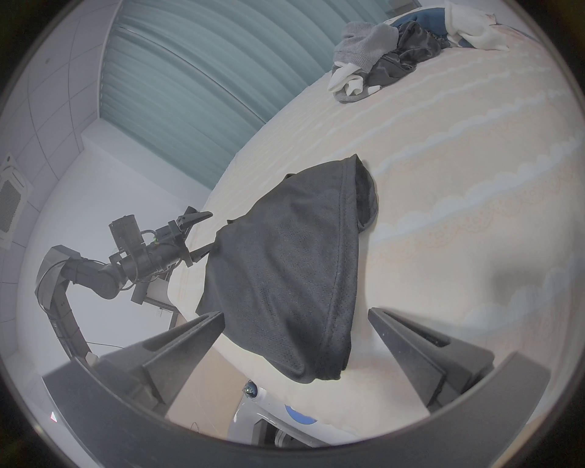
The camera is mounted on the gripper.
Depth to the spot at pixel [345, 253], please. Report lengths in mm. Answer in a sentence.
Its depth is about 117mm.

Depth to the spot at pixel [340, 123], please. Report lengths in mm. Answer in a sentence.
Its depth is about 246mm.

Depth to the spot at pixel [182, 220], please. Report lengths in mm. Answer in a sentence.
Its depth is about 302mm.

